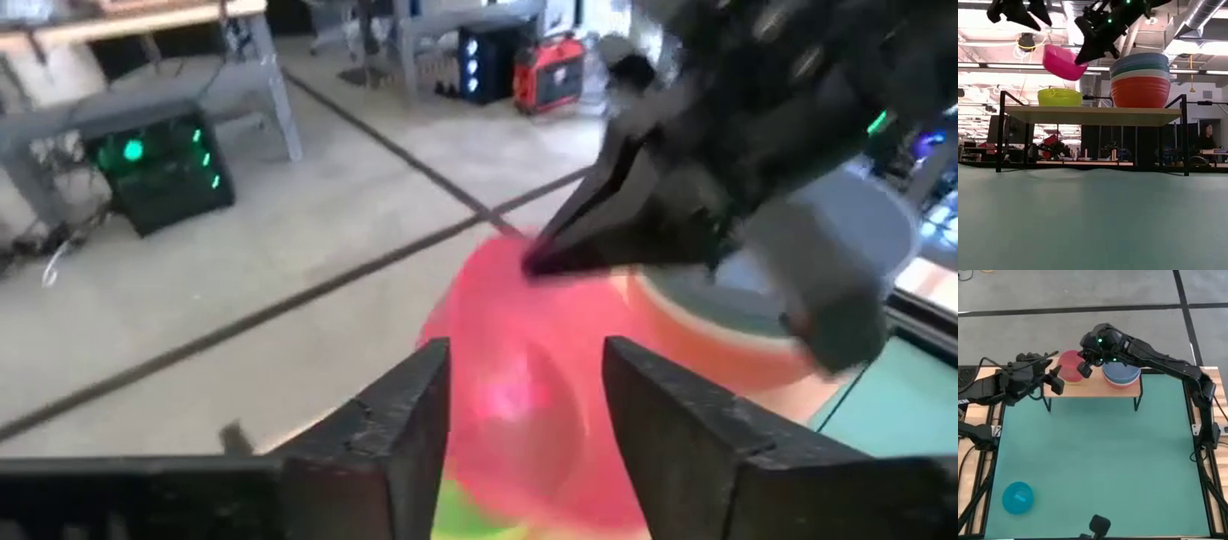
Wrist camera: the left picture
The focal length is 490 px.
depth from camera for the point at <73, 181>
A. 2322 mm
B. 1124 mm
A. 2322 mm
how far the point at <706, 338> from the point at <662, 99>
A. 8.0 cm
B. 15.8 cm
B. 15.8 cm
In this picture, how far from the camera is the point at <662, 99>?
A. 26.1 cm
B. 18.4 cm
B. 18.4 cm
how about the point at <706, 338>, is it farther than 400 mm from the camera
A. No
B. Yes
A. No
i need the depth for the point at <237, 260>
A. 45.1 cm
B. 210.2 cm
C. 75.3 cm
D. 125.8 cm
B. 210.2 cm
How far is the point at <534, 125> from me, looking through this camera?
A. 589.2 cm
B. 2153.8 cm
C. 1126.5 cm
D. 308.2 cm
D. 308.2 cm
